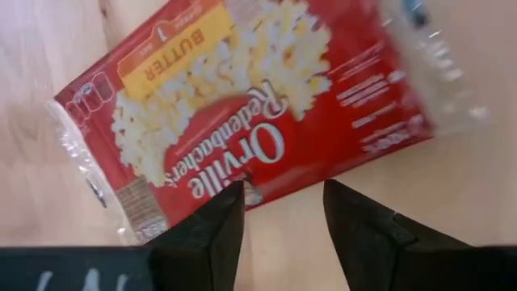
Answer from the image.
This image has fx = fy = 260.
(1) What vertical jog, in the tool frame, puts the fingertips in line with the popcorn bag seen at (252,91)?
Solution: Up by 0.039m.
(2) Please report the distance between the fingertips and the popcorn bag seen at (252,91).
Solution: 0.046m.
